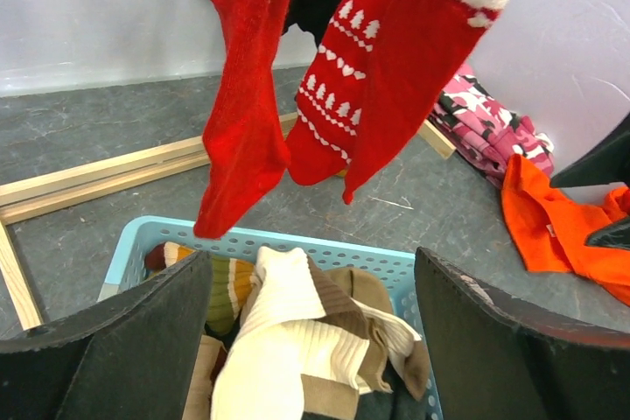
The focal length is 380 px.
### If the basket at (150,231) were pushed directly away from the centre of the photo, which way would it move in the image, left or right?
left

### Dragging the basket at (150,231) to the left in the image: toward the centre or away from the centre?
away from the centre

